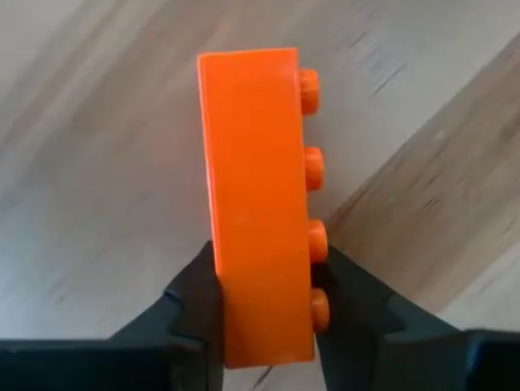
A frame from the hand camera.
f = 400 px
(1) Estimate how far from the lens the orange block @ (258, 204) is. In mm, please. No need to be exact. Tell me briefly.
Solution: Somewhere near 81 millimeters.
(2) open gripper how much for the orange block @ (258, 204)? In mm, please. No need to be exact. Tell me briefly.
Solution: Maybe 20 millimeters.
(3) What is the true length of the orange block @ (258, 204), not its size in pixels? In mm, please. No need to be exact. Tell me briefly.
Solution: Somewhere around 65 millimeters.
